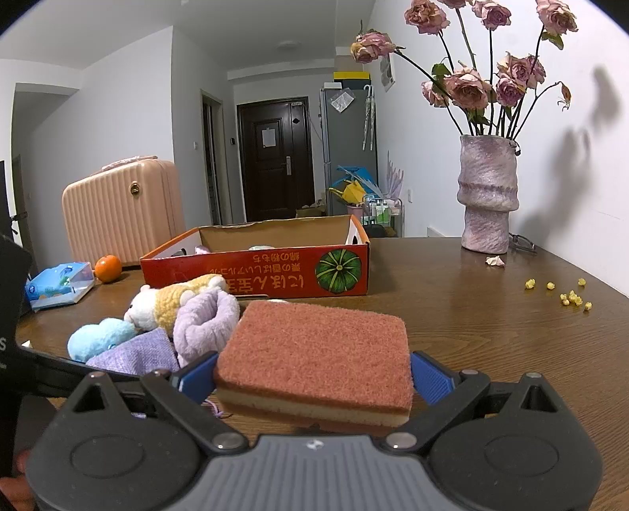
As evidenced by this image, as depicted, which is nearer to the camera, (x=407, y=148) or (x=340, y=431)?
(x=340, y=431)

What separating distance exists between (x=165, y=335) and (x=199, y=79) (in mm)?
3794

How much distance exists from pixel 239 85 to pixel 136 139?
2518 mm

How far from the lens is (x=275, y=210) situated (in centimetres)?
496.5

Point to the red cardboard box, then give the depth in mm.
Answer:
[256,272], 378 mm

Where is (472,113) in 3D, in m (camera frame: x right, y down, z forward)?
(0.288, -0.272, 0.446)

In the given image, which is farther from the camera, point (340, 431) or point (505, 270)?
point (505, 270)

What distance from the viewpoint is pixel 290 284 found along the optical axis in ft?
1.257

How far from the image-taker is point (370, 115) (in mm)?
2823

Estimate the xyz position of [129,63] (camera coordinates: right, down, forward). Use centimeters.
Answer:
(-198.0, -215.2, 222.0)

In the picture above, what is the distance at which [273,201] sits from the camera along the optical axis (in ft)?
16.154

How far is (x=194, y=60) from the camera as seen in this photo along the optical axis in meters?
2.798

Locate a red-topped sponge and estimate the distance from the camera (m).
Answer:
(315, 347), 0.136 m

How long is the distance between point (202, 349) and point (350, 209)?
262.8 centimetres

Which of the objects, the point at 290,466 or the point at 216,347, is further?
the point at 216,347

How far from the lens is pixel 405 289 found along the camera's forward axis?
15.60 inches

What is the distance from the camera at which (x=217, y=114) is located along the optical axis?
379.4 centimetres

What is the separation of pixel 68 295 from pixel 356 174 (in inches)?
97.73

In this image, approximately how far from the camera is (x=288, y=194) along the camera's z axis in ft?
16.045
